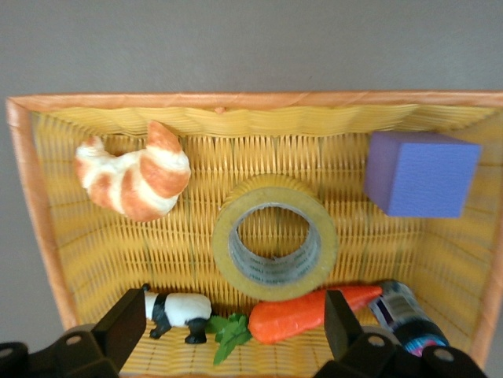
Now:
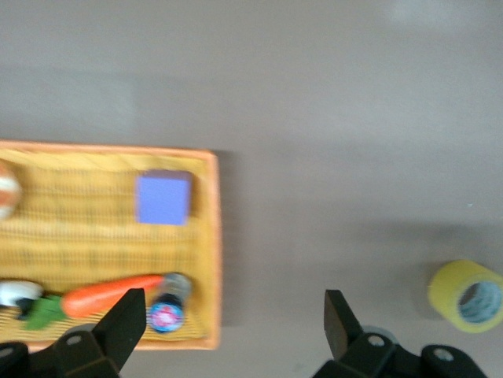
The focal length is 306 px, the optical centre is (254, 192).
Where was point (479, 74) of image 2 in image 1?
out of view
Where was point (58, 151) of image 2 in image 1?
[268, 106]
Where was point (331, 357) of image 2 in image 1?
on the gripper
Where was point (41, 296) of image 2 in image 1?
[211, 313]
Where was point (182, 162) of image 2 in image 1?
[453, 115]
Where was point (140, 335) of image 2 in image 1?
on the gripper
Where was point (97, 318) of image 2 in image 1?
[290, 342]
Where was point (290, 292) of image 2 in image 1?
out of view
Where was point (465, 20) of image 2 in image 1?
out of view
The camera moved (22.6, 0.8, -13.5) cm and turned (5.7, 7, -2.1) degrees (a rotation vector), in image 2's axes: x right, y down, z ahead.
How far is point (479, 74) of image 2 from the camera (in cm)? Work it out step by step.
Match in image 1: out of view, so can't triangulate
Depth by eye: about 46.9 cm
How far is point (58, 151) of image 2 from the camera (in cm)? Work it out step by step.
Match in image 1: (268, 106)
Lens distortion: small
With the camera's turn undone = (268, 106) rotated by (-5.7, -7, 2.1) degrees = (233, 138)
Disparity in x = 233 - 58 = 175 px
Pixels from centre = 233 - 254 = -21 px
Depth = (focal length * move right - pixels from centre * move ahead) / disparity = (306 * 22.6 - (-21) * (-13.5)) / 175 = (6915.6 - 283.5) / 175 = 6632.1 / 175 = 37.9 cm
